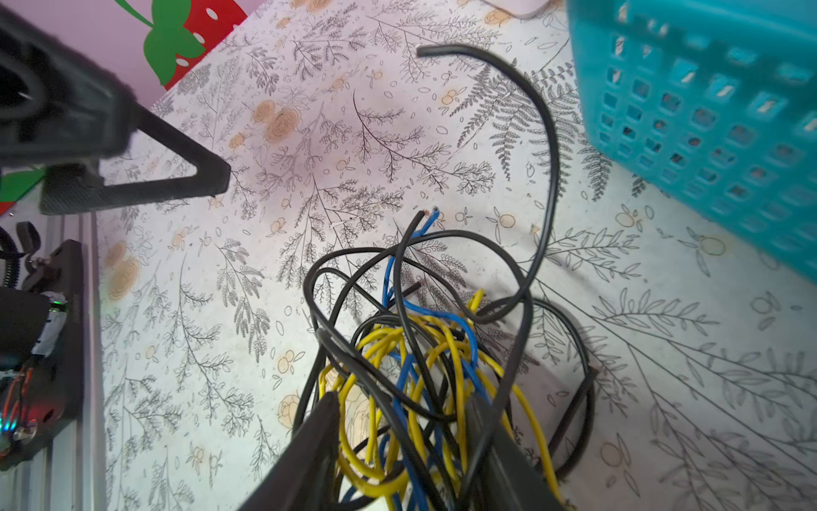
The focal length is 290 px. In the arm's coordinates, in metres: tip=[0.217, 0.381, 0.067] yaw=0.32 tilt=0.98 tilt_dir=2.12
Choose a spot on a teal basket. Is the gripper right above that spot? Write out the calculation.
Teal basket: pixel (696, 75)
Spot straight below the gripper: (405, 411)
Gap right in the image ~ 0.099 m
Gap up in the image ~ 0.079 m
Image right, in the arm's axes = (cos(yaw), sin(yaw)) = (cos(0.32), sin(0.32)) = (0.949, 0.315)
Image up, in the arm's axes = (-sin(yaw), cos(yaw)) = (-0.315, 0.949)
Move = gap right * image right + gap up * image up = 0.099 * (0.949, 0.315) + 0.079 * (-0.315, 0.949) = (0.069, 0.106) m
New position = tip + move = (0.217, 0.381) + (0.069, 0.106) = (0.286, 0.487) m
Distance to move = sqrt(0.069**2 + 0.106**2) = 0.126 m
Lined up (within 0.02 m)? 0.126 >= 0.02, so no
